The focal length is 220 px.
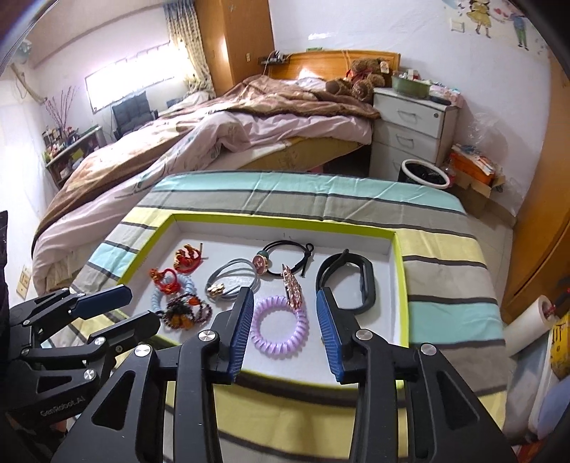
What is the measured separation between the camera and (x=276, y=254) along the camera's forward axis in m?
0.240

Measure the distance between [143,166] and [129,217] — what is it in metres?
0.484

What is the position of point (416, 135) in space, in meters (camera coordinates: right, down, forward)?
(0.654, -0.509, 0.844)

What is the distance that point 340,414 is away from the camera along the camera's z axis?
0.399 ft

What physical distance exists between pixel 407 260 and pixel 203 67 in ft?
9.680

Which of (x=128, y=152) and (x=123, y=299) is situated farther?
(x=128, y=152)

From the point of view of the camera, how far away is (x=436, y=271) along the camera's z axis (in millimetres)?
197

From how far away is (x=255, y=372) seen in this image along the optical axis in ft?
0.410

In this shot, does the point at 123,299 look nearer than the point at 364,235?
Yes

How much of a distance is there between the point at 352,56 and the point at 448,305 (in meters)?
1.756

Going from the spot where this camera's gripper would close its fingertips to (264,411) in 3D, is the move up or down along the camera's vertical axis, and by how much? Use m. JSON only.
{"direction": "down", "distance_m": 0.096}

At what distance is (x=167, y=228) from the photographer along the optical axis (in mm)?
265

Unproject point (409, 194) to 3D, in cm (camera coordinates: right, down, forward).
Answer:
(19.5, -6.8, 29.2)

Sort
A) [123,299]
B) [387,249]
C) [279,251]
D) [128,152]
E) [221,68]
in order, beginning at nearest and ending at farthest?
[123,299] → [387,249] → [279,251] → [128,152] → [221,68]

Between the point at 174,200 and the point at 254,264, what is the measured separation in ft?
0.767

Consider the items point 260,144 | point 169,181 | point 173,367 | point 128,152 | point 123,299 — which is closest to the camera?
point 173,367

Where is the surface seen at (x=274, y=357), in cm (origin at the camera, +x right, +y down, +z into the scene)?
(-0.7, 9.6, 16.0)

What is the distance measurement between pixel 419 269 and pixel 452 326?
0.075 metres

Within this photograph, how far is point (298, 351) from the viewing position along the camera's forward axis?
16.2 centimetres

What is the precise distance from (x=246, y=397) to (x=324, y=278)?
126 millimetres

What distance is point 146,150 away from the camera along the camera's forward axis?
0.714 metres

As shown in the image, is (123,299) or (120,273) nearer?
(123,299)

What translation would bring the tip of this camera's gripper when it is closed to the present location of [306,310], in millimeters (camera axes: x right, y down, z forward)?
(19, 27, 58)

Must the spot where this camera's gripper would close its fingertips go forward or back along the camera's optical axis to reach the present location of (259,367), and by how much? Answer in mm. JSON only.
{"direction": "forward", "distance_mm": 26}

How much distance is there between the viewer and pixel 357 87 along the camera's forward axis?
89.8 cm

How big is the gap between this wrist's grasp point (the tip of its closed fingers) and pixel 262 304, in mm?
68

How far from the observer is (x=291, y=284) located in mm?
203
